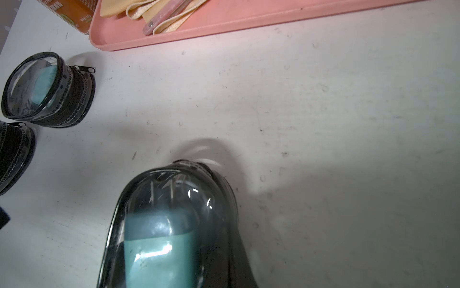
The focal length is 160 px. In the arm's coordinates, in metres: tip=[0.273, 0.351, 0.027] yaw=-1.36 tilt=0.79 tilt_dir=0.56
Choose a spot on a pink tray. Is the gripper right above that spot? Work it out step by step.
Pink tray: pixel (115, 33)
Going straight down, the gripper lands at: (237, 227)
Error right in the image ≈ -0.154 m
Error up in the image ≈ 0.199 m
Image right, in the arm's axes = (cos(yaw), sin(yaw)) = (cos(-1.36), sin(-1.36)) = (0.209, -0.978)
Image up, in the arm's axes = (-sin(yaw), cos(yaw)) = (0.978, 0.209)
Move = error right × image right + error up × image up = -0.154 × (0.209, -0.978) + 0.199 × (0.978, 0.209) = (0.162, 0.192) m
Target = tip + move = (0.273, 0.351) + (0.162, 0.192) = (0.435, 0.543) m
Distance to move = √(0.162² + 0.192²) = 0.251 m
Lined up (within 0.02 m)? 0.251 ≥ 0.02, so no
